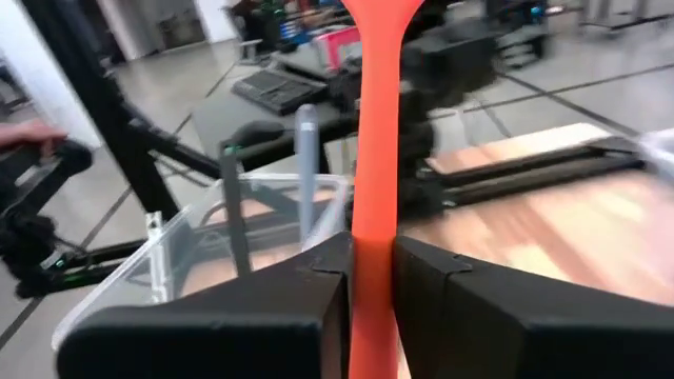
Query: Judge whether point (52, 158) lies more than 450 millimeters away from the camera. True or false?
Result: true
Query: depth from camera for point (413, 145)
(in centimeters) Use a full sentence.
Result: The depth of point (413, 145) is 46.8 centimeters.
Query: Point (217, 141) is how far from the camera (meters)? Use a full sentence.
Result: The range from the camera to point (217, 141) is 0.803 meters.
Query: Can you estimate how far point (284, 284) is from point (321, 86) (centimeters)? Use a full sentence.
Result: The estimated distance from point (284, 284) to point (321, 86) is 87.9 centimeters.
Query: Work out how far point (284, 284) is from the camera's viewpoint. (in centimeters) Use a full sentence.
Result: The camera is separated from point (284, 284) by 5.8 centimeters.
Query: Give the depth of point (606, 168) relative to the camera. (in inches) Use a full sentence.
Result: From the viewpoint of this photo, point (606, 168) is 20.8 inches away.
